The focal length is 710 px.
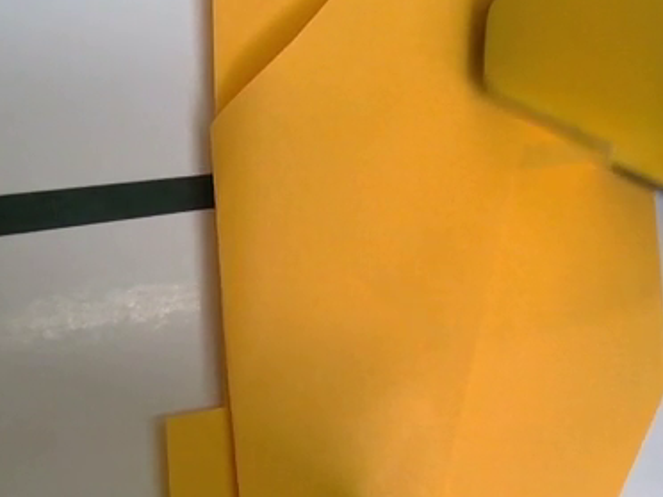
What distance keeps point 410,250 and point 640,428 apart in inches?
2.76

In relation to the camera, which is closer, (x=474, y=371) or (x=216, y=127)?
(x=216, y=127)

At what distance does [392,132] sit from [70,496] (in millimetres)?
61

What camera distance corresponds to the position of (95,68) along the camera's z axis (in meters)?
0.079

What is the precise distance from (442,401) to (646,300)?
0.192 feet

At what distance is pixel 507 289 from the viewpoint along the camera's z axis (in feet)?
0.371

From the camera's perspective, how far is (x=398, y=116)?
10.0cm

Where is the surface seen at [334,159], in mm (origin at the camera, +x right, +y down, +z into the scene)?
(0, -11, 94)

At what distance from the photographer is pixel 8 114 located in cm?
7.3

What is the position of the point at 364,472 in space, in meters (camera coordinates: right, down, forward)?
(0.004, 0.030, 0.093)

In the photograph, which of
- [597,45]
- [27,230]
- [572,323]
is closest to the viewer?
[27,230]

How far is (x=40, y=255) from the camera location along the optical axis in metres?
0.074

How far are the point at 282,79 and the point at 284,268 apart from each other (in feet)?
0.077

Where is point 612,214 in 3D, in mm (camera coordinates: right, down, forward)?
(53, -6, 131)

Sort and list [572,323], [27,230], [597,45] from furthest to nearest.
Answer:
[572,323], [597,45], [27,230]

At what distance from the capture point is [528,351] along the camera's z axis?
0.115 meters

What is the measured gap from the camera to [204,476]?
0.267ft

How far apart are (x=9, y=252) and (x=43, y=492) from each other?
0.082 ft

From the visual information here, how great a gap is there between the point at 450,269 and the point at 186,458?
0.155 feet

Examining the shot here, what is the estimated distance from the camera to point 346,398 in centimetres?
9.3

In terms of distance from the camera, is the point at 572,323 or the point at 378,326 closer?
the point at 378,326

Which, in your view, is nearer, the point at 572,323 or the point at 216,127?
the point at 216,127

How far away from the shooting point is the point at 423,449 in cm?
9.9
